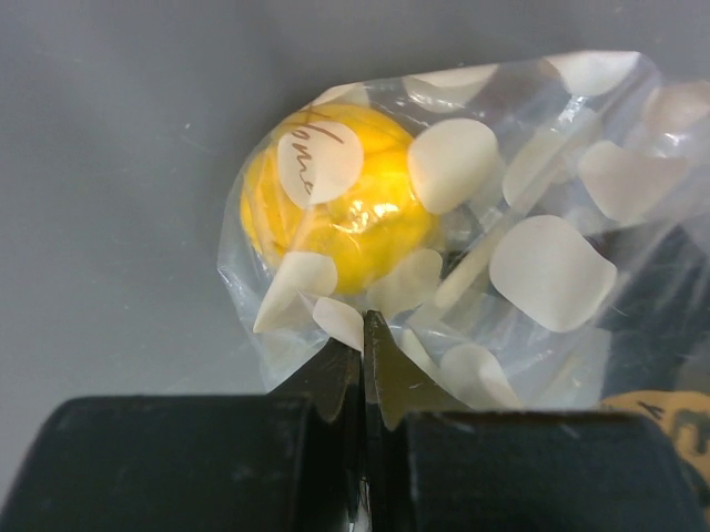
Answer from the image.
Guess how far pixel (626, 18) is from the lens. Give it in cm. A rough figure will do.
18 cm
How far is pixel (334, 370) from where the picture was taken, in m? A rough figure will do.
0.10 m
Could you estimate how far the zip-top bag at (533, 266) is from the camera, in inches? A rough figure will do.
6 in
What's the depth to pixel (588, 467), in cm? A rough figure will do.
3 cm
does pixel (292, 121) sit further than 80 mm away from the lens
Yes
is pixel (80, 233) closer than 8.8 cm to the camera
No
